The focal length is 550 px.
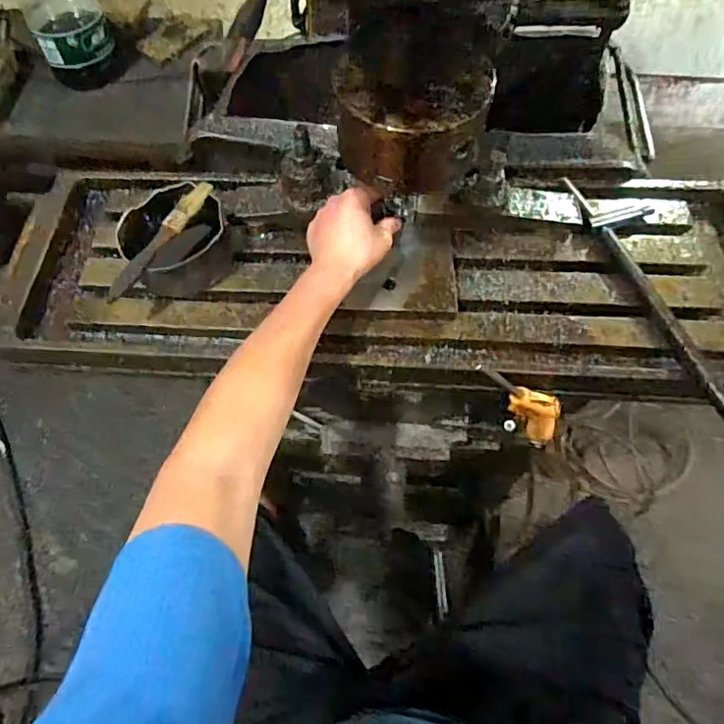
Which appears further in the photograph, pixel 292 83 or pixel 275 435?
pixel 292 83

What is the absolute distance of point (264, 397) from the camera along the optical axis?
391mm

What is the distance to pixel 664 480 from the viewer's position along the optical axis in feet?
4.594

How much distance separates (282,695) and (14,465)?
1138 millimetres

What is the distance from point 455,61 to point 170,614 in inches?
15.85

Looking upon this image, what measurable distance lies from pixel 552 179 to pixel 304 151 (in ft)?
0.961

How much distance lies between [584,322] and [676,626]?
1117 mm

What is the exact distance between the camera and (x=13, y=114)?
4.311 ft

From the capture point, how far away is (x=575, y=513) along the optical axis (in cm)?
69.7

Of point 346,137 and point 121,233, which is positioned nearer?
point 346,137

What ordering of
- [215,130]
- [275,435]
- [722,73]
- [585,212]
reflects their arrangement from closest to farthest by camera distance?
[275,435] → [585,212] → [215,130] → [722,73]

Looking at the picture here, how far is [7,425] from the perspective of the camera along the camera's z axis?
1404 millimetres

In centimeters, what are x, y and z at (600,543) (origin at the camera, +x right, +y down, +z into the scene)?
(26.2, 19.4, 67.9)

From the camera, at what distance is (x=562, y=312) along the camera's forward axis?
560 mm

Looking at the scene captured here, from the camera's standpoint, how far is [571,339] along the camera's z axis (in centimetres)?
54.5

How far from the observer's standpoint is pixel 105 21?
3.903 ft

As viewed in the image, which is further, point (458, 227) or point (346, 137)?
point (458, 227)

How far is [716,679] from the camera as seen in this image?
1.323 metres

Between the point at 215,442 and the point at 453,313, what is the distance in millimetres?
278

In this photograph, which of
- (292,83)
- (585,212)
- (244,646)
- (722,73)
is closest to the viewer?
(244,646)

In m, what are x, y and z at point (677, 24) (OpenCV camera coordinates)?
(0.887, -0.966, 1.515)

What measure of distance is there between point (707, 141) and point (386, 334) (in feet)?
5.777

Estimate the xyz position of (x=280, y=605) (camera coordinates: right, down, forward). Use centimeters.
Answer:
(-10.3, 28.4, 70.2)
